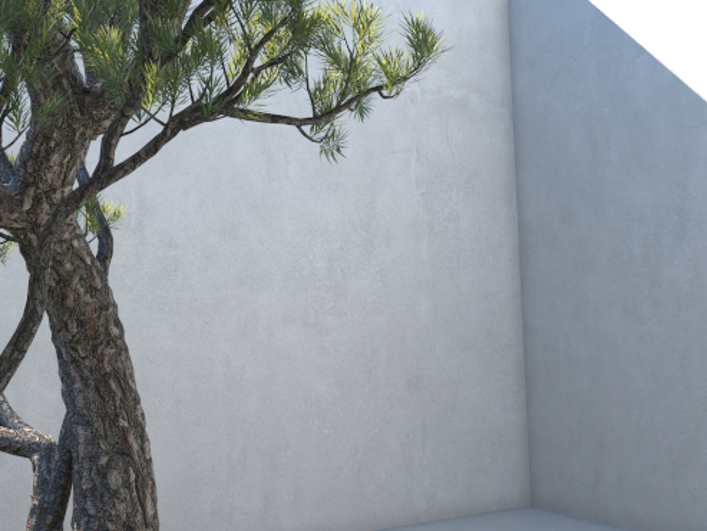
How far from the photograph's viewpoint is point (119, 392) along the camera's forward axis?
2035 mm

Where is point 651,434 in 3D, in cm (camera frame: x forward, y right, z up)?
(542, 124, -70)

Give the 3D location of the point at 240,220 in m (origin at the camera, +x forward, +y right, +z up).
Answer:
(5.36, -0.48, 0.19)

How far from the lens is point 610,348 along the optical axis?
18.4 feet

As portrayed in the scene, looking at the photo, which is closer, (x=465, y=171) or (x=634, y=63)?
(x=634, y=63)

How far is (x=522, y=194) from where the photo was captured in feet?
19.9

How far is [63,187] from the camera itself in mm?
1957

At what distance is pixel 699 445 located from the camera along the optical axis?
5.20 metres

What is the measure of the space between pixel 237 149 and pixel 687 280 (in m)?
1.92

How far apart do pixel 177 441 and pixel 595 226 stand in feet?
6.72

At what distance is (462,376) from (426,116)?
3.97ft

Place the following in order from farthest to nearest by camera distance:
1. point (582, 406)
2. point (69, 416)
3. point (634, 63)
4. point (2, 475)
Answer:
point (582, 406) > point (634, 63) > point (2, 475) > point (69, 416)

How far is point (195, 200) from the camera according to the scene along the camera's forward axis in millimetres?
5257

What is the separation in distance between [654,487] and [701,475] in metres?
0.28

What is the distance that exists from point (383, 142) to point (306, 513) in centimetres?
168

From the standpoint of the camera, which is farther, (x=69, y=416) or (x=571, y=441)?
(x=571, y=441)

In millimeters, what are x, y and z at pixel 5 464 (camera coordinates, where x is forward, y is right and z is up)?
(4823, -1345, -768)

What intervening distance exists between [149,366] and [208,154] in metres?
0.92

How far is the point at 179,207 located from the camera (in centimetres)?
522

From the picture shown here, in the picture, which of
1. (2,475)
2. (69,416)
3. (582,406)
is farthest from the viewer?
(582,406)

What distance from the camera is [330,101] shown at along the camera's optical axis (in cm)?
131

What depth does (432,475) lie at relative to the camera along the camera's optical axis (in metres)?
5.84

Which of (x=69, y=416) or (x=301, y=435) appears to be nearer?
(x=69, y=416)
